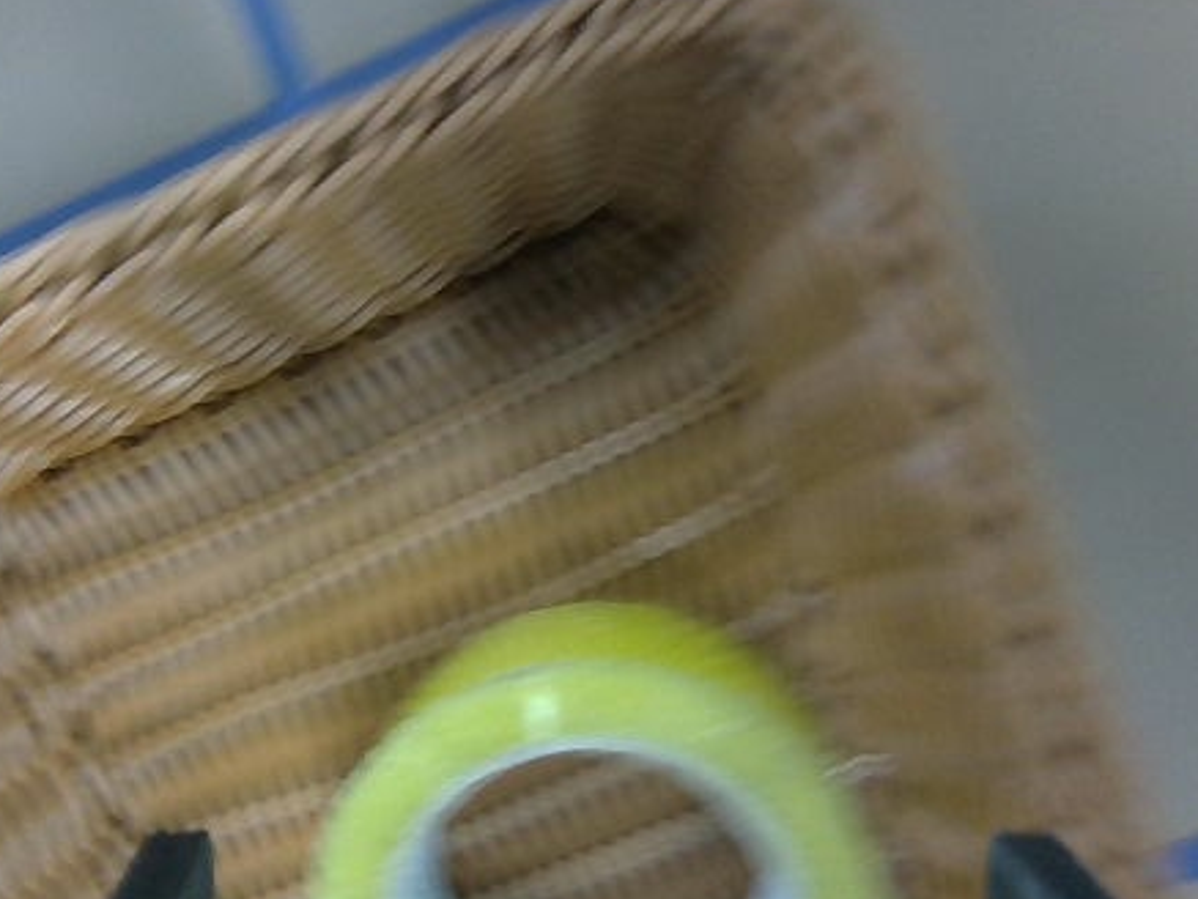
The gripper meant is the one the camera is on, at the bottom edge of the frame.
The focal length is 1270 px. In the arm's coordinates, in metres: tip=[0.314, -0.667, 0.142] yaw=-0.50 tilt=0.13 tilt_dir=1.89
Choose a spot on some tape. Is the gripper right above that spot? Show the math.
Tape: at (615, 678)
Where the gripper would land: (604, 696)
Error right in the picture ~ 0.003 m
Error up in the picture ~ 0.004 m
Picture right, in the arm's axes = (cos(yaw), sin(yaw)) = (cos(-0.50), sin(-0.50)) = (0.878, -0.479)
Picture up, in the arm's axes = (-sin(yaw), cos(yaw)) = (0.479, 0.878)
Move = error right * picture right + error up * picture up = 0.003 * (0.878, -0.479) + 0.004 * (0.479, 0.878) = (0.005, 0.002) m
New position = tip + move = (0.314, -0.667) + (0.005, 0.002) = (0.319, -0.665) m
Length of the move = sqrt(0.005**2 + 0.002**2) = 0.005 m
Lined up (within 0.02 m)? 0.005 < 0.02, so yes
